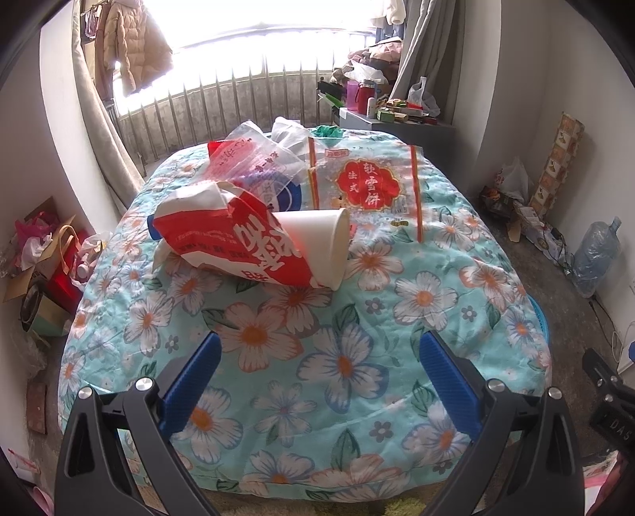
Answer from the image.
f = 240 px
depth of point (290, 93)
Its depth is about 184.5 cm.
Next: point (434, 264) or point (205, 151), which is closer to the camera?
Closer: point (434, 264)
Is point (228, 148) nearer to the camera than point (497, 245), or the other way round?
Pretty sure it's point (228, 148).
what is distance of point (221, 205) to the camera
It's about 15.8 cm away.
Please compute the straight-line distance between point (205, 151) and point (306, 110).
Straight line: 197.2 cm.
